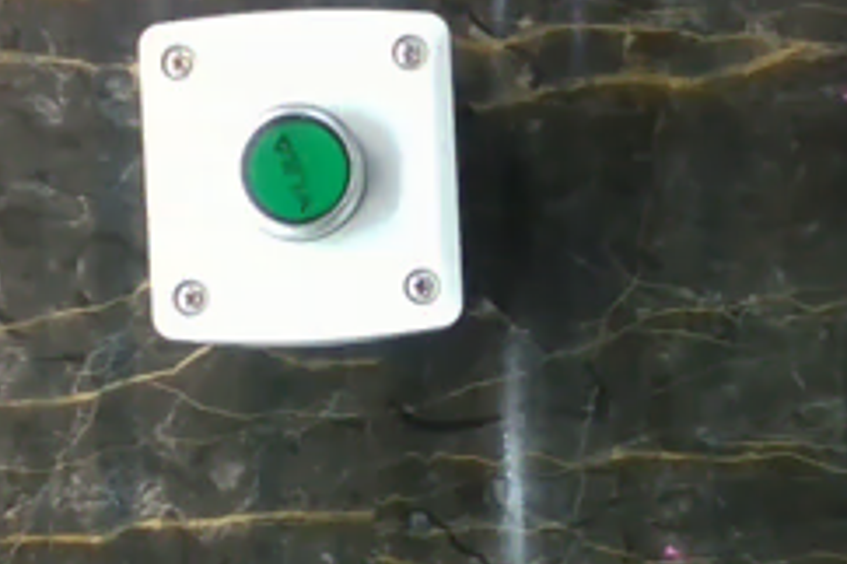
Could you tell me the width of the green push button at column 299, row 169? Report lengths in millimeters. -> 23 millimeters
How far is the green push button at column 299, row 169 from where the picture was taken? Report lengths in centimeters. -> 33.6 centimeters
